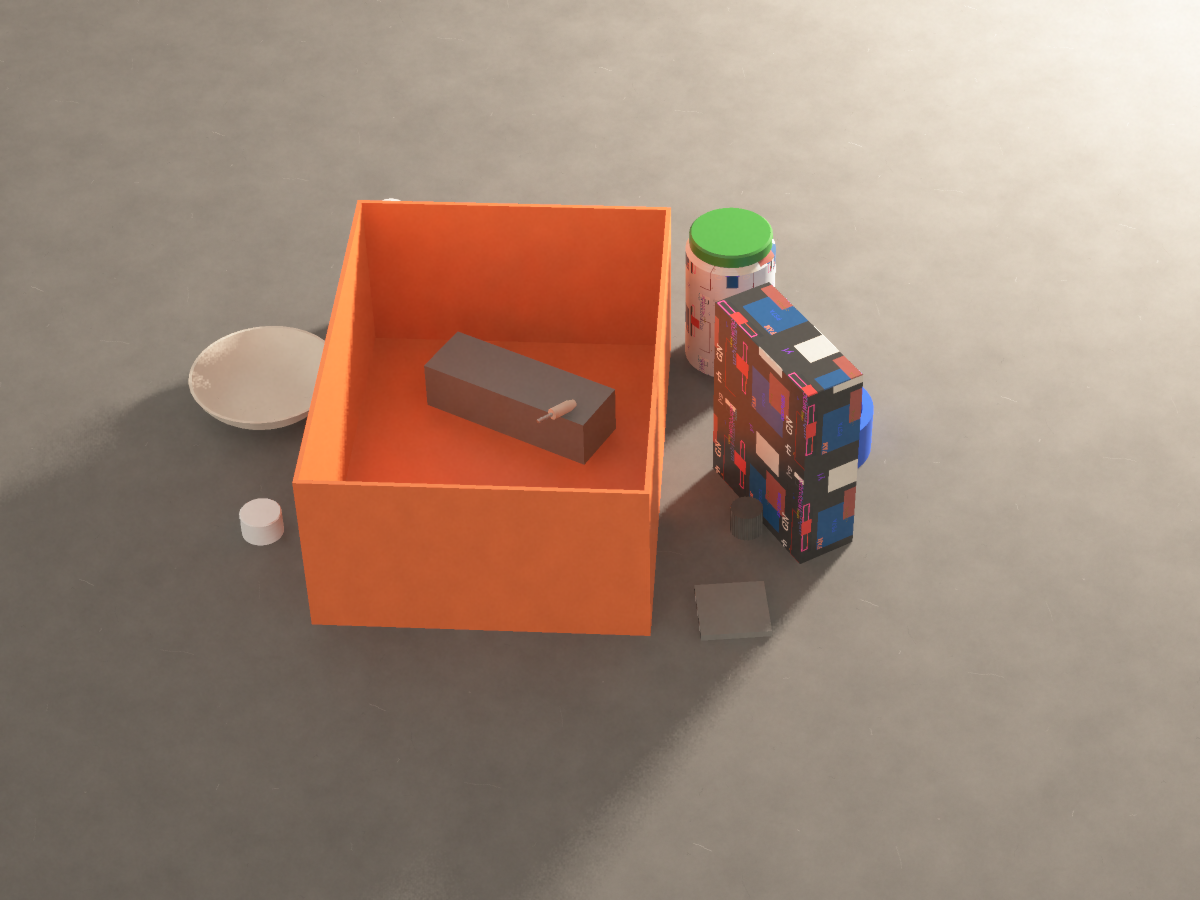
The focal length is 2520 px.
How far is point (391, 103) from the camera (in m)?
2.83
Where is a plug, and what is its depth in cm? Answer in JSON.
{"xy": [559, 410], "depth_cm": 234.1}
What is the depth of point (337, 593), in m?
2.20
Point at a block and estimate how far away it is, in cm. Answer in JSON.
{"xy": [520, 397], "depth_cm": 237.2}
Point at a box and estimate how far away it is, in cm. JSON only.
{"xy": [786, 420], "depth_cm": 219.2}
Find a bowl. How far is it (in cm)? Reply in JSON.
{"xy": [258, 377], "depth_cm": 247.7}
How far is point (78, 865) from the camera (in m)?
2.03
